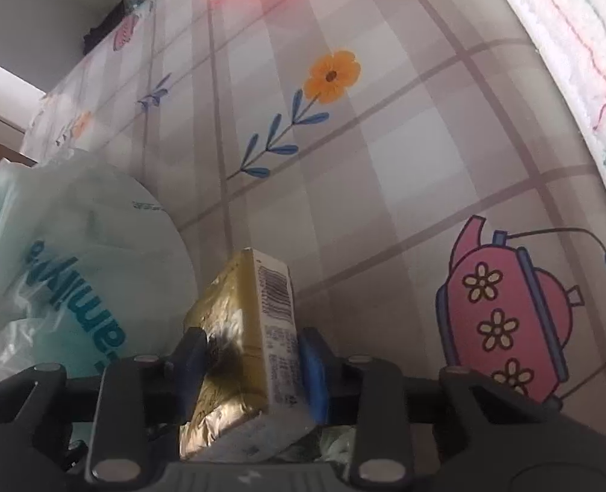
What distance separates point (82, 188) from the camera (mm)? Roughly is fine. Answer in a sentence. Answer: The distance from the camera to point (82, 188) is 246 mm.
Find the depth of point (393, 251). Answer in mm. Roughly is fine. Answer in a sentence. Answer: Seen from the camera, point (393, 251) lies at a depth of 177 mm.
For point (273, 211) and point (267, 296), whose distance to the camera is larger? Answer in a sentence. Answer: For point (273, 211) versus point (267, 296), the deeper object is point (273, 211).
How much greater is the camera distance to point (322, 105) than to point (509, 85) (mm)? Roughly is fine. Answer in a sentence. Answer: Point (322, 105) sits deeper in the scene than point (509, 85), by 57 mm.
What's the distance to point (23, 285) from the camera position (mm)? Roughly is fine. Answer in a sentence. Answer: The distance between the lens and point (23, 285) is 198 mm.
How far from point (393, 251) is point (509, 85) (mm)? Roughly is fine. Answer in a sentence. Answer: The segment joining point (509, 85) and point (393, 251) has a length of 87 mm.
Could you tell me how far apart point (273, 211) and point (82, 188) really are (mm)? Roughly is fine. Answer in a sentence. Answer: Measured point to point, point (273, 211) and point (82, 188) are 120 mm apart.
